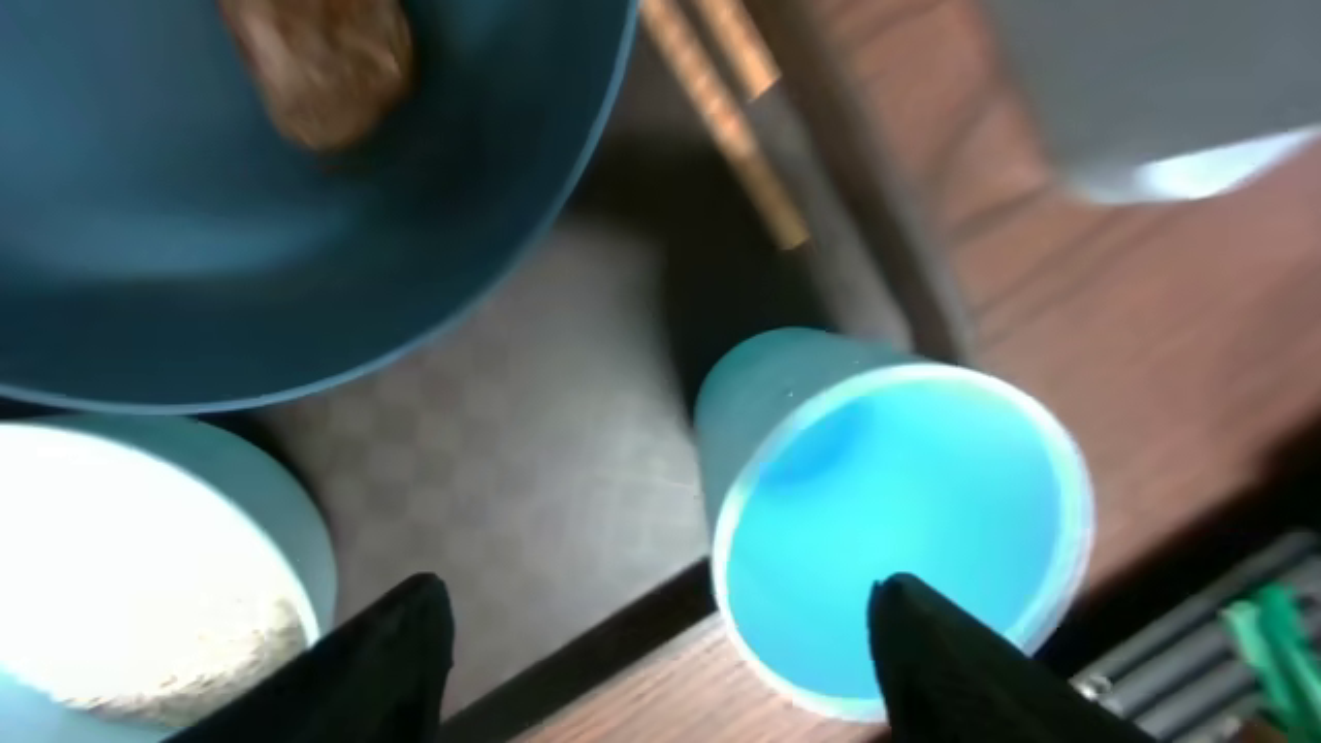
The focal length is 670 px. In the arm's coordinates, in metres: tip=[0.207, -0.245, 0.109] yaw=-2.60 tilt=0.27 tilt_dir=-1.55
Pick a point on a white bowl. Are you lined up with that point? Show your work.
White bowl: at (124, 599)
Spot straight below the gripper: (611, 402)
Gap right in the image ≈ -0.143 m
Gap up in the image ≈ -0.056 m
Image right, in the arm's axes = (cos(yaw), sin(yaw)) = (cos(-2.60), sin(-2.60)) = (-0.857, -0.516)
Image up, in the arm's axes = (-sin(yaw), cos(yaw)) = (0.516, -0.857)
Move = gap right × image right + gap up × image up = -0.143 × (-0.857, -0.516) + (-0.056) × (0.516, -0.857) = (0.094, 0.122) m
New position = tip + move = (0.207, -0.245) + (0.094, 0.122) = (0.301, -0.123) m
Distance to move = √(0.094² + 0.122²) = 0.154 m
Lined up (within 0.02 m)? 0.154 ≥ 0.02, so no
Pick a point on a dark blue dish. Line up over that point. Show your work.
Dark blue dish: at (310, 207)
Spot straight below the gripper: (611, 402)
Gap right in the image ≈ -0.080 m
Gap up in the image ≈ 0.057 m
Image right, in the arm's axes = (cos(yaw), sin(yaw)) = (cos(-2.60), sin(-2.60)) = (-0.857, -0.516)
Image up, in the arm's axes = (-sin(yaw), cos(yaw)) = (0.516, -0.857)
Move = gap right × image right + gap up × image up = -0.080 × (-0.857, -0.516) + 0.057 × (0.516, -0.857) = (0.098, -0.008) m
New position = tip + move = (0.207, -0.245) + (0.098, -0.008) = (0.305, -0.253) m
Distance to move = √(0.098² + (-0.008)²) = 0.098 m
Lined up already (within 0.02 m)? 0.098 ≥ 0.02, so no
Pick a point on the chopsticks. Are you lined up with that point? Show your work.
Chopsticks: at (721, 104)
Spot straight below the gripper: (611, 402)
Gap right in the image ≈ 0.030 m
Gap up in the image ≈ 0.086 m
Image right, in the arm's axes = (cos(yaw), sin(yaw)) = (cos(-2.60), sin(-2.60)) = (-0.857, -0.516)
Image up, in the arm's axes = (-sin(yaw), cos(yaw)) = (0.516, -0.857)
Move = gap right × image right + gap up × image up = 0.030 × (-0.857, -0.516) + 0.086 × (0.516, -0.857) = (0.019, -0.089) m
New position = tip + move = (0.207, -0.245) + (0.019, -0.089) = (0.226, -0.334) m
Distance to move = √(0.019² + (-0.089)²) = 0.091 m
Lined up (within 0.02 m)? 0.091 ≥ 0.02, so no
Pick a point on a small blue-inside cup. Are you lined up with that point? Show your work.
Small blue-inside cup: at (896, 525)
Spot straight below the gripper: (611, 402)
Gap right in the image ≈ 0.077 m
Gap up in the image ≈ -0.028 m
Image right, in the arm's axes = (cos(yaw), sin(yaw)) = (cos(-2.60), sin(-2.60)) = (-0.857, -0.516)
Image up, in the arm's axes = (-sin(yaw), cos(yaw)) = (0.516, -0.857)
Move = gap right × image right + gap up × image up = 0.077 × (-0.857, -0.516) + (-0.028) × (0.516, -0.857) = (-0.080, -0.016) m
New position = tip + move = (0.207, -0.245) + (-0.080, -0.016) = (0.127, -0.261) m
Distance to move = √((-0.080)² + (-0.016)²) = 0.082 m
Lined up (within 0.02 m)? 0.082 ≥ 0.02, so no
